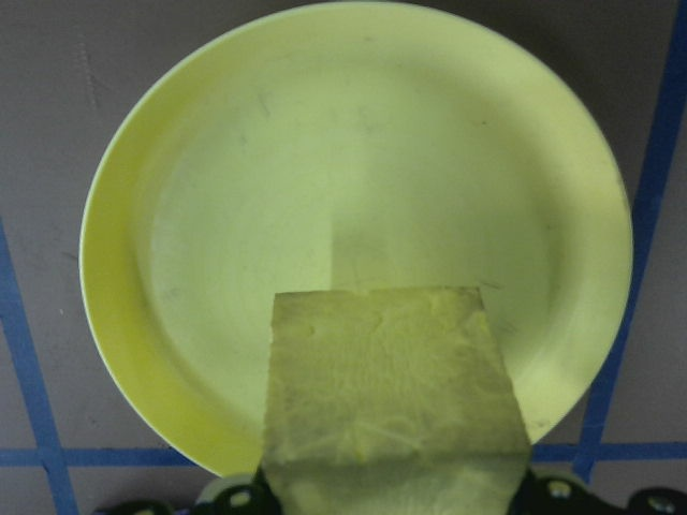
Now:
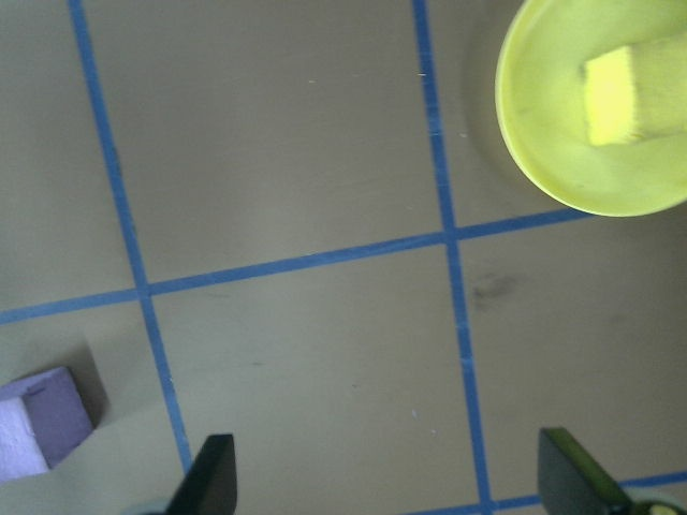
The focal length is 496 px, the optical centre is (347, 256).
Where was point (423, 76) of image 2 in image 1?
out of view
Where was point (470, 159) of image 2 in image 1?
[81, 353]
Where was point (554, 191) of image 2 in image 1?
[211, 446]
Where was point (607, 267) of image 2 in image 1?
out of view
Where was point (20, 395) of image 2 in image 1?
out of view
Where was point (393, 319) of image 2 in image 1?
out of view
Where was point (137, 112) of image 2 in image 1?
out of view
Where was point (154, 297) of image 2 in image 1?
out of view
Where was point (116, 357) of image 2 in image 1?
out of view
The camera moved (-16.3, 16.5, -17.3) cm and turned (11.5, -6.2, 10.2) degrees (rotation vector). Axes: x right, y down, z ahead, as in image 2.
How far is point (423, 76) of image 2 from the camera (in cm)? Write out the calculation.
Same point in image 1: out of view, so can't triangulate
Depth by eye ~ 35.5 cm
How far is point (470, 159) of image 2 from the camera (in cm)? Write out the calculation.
Same point in image 1: (81, 353)
Lens distortion: small
Corrected for the turn = (81, 353) rotated by (-11.5, 6.2, -10.2) degrees = (161, 497)
Disparity in y = 497 - 159 = 338 px
Pixels from centre = 497 - 256 = 241 px
Depth = (focal length * move down - pixels from centre * move ahead) / disparity = (496 * 16.5 - 241 * (-17.3)) / 338 = (8184 - (-4169.3)) / 338 = 12353.3 / 338 = 36.5 cm
